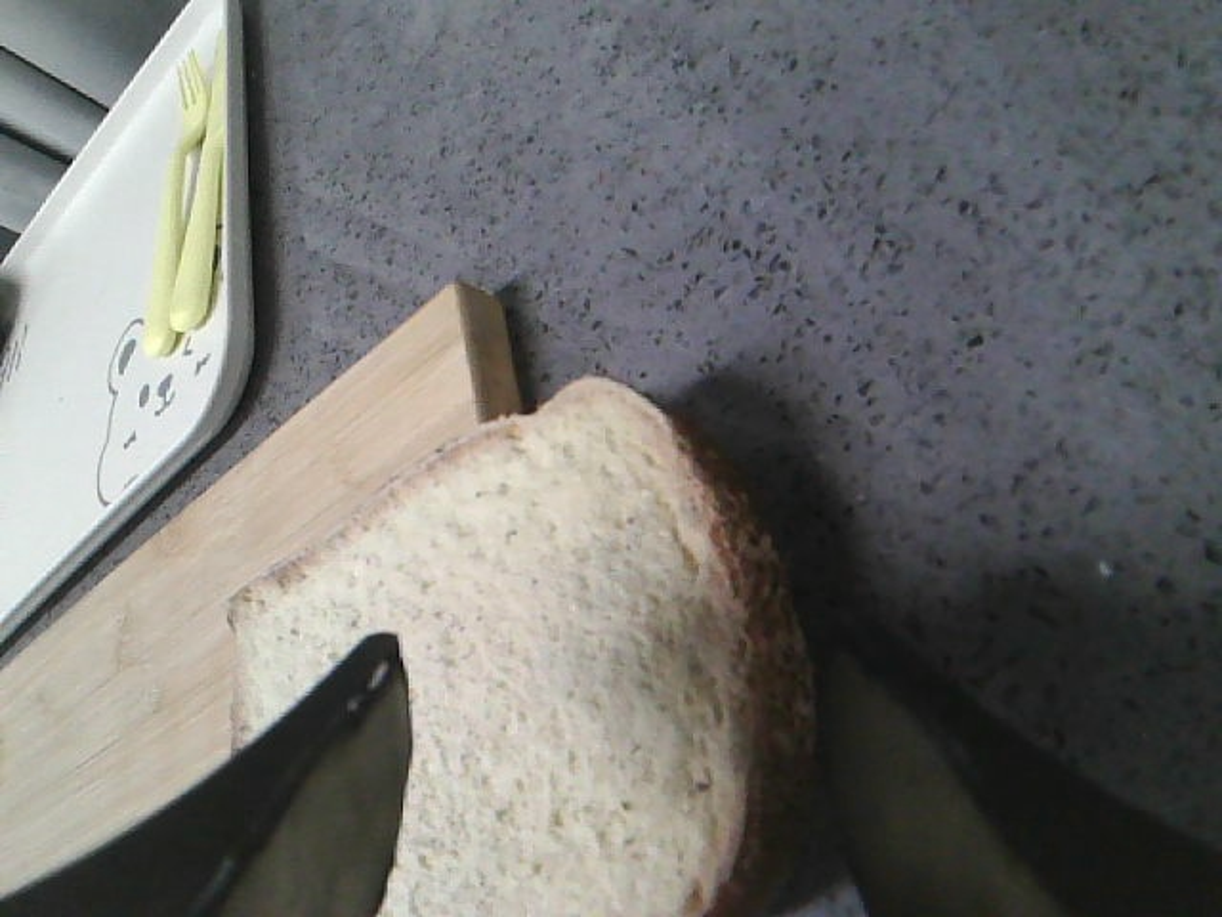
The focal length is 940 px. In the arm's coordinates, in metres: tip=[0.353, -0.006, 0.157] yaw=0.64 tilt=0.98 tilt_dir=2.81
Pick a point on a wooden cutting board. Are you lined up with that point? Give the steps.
Wooden cutting board: at (117, 702)
Going straight down, the gripper lands at: (754, 712)
Gap right in the image ≈ -0.247 m
Gap up in the image ≈ 0.025 m
Image right, in the arm's axes = (cos(yaw), sin(yaw)) = (cos(0.64), sin(0.64)) = (0.802, 0.597)
Image up, in the arm's axes = (-sin(yaw), cos(yaw)) = (-0.597, 0.802)
Move = gap right * image right + gap up * image up = -0.247 * (0.802, 0.597) + 0.025 * (-0.597, 0.802) = (-0.213, -0.127) m
Goal = tip + move = (0.353, -0.006) + (-0.213, -0.127) = (0.140, -0.133) m
Length of the move = sqrt((-0.213)^2 + (-0.127)^2) = 0.248 m
Lined up (within 0.02 m)? 0.248 >= 0.02, so no
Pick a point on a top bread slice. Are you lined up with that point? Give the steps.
Top bread slice: at (575, 581)
Going straight down, the gripper lands at: (754, 712)
Gap right in the image ≈ -0.034 m
Gap up in the image ≈ 0.024 m
Image right, in the arm's axes = (cos(yaw), sin(yaw)) = (cos(0.64), sin(0.64)) = (0.802, 0.597)
Image up, in the arm's axes = (-sin(yaw), cos(yaw)) = (-0.597, 0.802)
Move = gap right * image right + gap up * image up = -0.034 * (0.802, 0.597) + 0.024 * (-0.597, 0.802) = (-0.042, -0.001) m
Goal = tip + move = (0.353, -0.006) + (-0.042, -0.001) = (0.311, -0.007) m
Length of the move = sqrt((-0.042)^2 + (-0.001)^2) = 0.042 m
Lined up (within 0.02 m)? 0.042 >= 0.02, so no
